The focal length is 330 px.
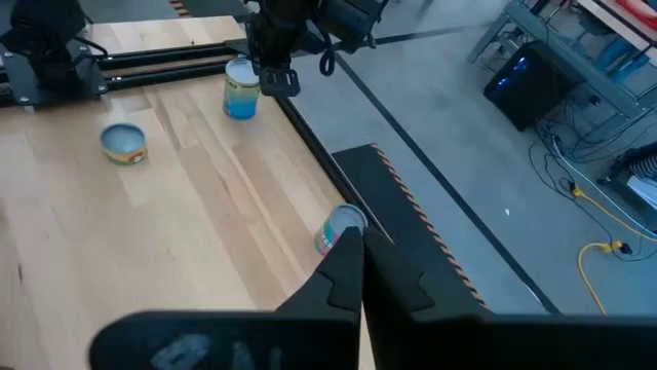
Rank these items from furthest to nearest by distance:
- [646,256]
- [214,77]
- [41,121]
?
1. [646,256]
2. [214,77]
3. [41,121]

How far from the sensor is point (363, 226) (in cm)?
53.3

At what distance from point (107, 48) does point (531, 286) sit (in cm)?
213.6

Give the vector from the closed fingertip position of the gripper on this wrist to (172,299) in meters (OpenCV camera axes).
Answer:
(-0.227, 0.146, 0.352)

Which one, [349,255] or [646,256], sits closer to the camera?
[349,255]

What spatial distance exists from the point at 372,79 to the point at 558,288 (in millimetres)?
1756

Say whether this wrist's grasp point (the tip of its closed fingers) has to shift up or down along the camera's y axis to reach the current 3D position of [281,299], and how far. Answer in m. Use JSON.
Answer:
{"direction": "down", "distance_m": 0.162}

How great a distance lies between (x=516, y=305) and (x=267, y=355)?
6.798 feet

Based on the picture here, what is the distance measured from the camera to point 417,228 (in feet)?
5.792

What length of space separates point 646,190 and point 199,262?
10.950 feet

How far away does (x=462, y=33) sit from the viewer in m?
3.297

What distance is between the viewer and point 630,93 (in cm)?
239.6

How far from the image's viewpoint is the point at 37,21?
453mm

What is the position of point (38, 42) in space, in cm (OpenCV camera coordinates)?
(-42.1, -20.2, 47.8)

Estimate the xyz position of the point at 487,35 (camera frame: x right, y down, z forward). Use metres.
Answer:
(1.391, -1.279, 2.883)

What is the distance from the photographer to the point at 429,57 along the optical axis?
282.9cm

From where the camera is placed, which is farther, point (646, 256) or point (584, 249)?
point (646, 256)

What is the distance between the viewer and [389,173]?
191.6cm

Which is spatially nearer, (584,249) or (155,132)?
(155,132)

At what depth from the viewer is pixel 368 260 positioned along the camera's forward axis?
0.271 ft

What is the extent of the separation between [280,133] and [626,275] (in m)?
2.585

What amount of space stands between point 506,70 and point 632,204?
1.451 m

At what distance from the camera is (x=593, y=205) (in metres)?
2.448

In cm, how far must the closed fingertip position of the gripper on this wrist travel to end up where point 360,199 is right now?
53.6

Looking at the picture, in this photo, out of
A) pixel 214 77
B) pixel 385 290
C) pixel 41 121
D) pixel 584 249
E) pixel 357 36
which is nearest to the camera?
pixel 385 290

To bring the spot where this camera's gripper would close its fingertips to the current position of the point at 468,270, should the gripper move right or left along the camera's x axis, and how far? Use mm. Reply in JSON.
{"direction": "right", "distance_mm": 734}

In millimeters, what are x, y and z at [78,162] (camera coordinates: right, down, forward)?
(-395, -30, 521)
